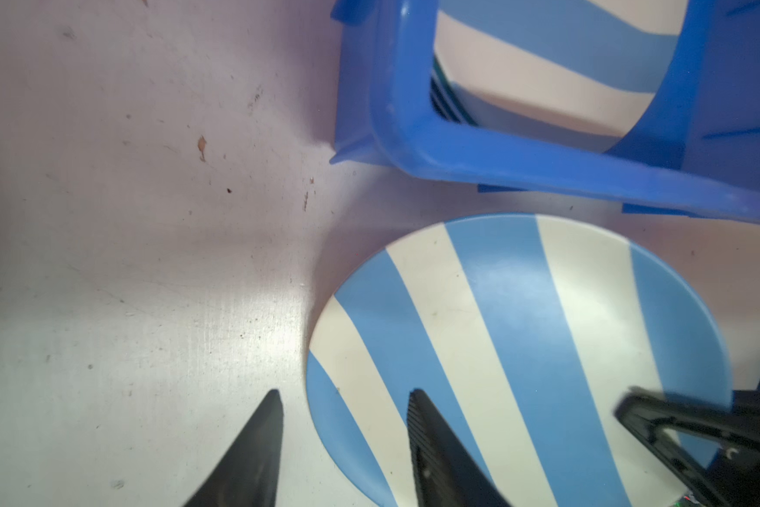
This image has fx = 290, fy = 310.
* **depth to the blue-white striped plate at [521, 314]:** 5.6 in
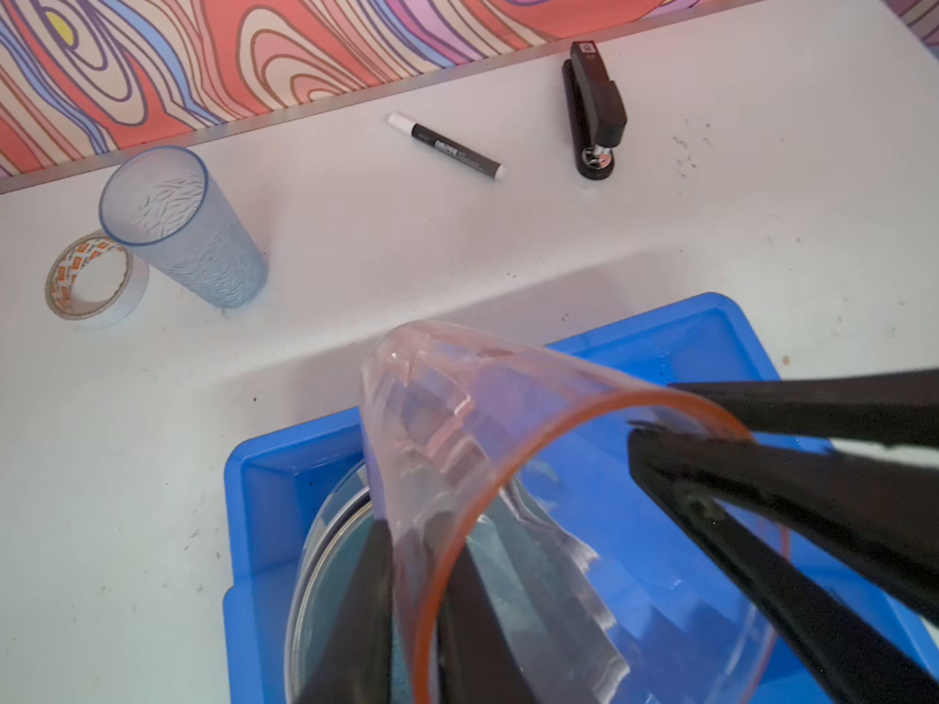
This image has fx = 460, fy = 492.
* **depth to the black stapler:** 17.3 in
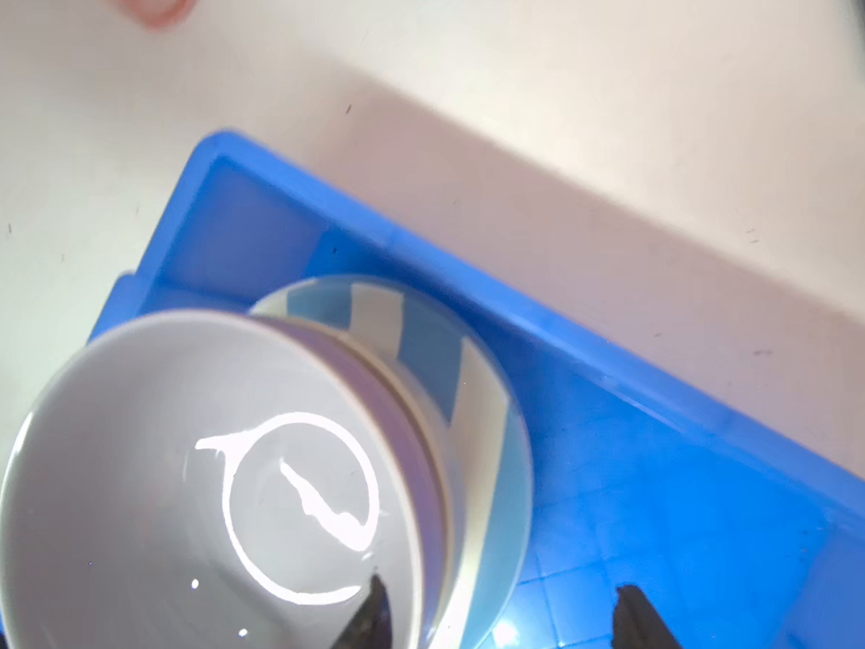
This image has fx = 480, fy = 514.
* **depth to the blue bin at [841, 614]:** 8.5 in
